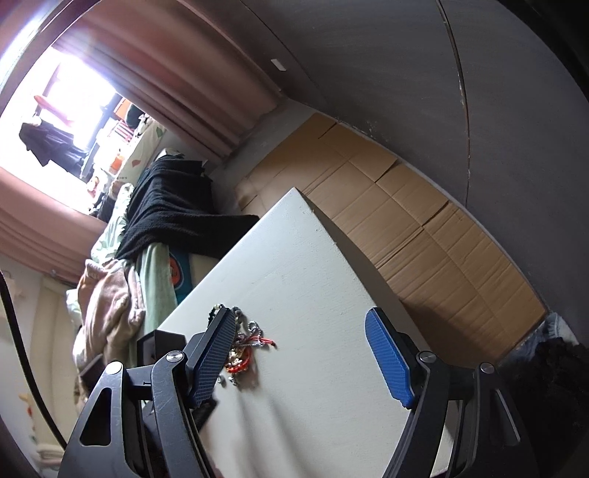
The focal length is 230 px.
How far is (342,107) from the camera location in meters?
0.789

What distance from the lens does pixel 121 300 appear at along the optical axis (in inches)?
19.28

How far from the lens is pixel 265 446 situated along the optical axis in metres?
0.188

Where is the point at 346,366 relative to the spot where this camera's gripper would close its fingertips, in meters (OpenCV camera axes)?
(0.042, 0.063, 0.051)

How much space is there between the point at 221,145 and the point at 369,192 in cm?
109.9

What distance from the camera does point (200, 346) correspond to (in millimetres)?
84

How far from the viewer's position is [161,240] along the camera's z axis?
2.193ft

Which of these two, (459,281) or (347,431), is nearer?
(347,431)

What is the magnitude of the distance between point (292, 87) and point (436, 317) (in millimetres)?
1305

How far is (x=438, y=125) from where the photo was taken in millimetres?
379

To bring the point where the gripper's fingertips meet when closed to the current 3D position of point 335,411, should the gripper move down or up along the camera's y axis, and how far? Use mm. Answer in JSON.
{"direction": "down", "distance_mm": 107}

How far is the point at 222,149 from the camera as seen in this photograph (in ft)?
4.488

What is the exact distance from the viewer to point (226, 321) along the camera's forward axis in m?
0.104

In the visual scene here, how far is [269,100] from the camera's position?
126.5cm

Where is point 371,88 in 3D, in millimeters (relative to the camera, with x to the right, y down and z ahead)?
(206, -461, 488)

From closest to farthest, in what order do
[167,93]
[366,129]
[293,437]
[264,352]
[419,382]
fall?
[419,382]
[293,437]
[264,352]
[366,129]
[167,93]

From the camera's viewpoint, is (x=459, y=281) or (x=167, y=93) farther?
(x=167, y=93)

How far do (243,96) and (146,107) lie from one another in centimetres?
63.2

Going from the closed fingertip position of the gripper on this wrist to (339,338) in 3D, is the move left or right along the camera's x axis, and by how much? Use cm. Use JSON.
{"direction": "right", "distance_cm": 3.7}

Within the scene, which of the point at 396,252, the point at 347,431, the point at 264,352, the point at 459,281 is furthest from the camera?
the point at 396,252

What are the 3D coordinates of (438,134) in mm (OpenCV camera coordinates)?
(332, -282, 406)

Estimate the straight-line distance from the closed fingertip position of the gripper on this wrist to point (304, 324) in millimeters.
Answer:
98

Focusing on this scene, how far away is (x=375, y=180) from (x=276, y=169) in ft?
1.838

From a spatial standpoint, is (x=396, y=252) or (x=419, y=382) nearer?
(x=419, y=382)

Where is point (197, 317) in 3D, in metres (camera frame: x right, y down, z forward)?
(-0.164, 0.105, 0.334)

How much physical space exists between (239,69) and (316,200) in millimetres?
1026

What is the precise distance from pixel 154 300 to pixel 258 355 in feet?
1.394
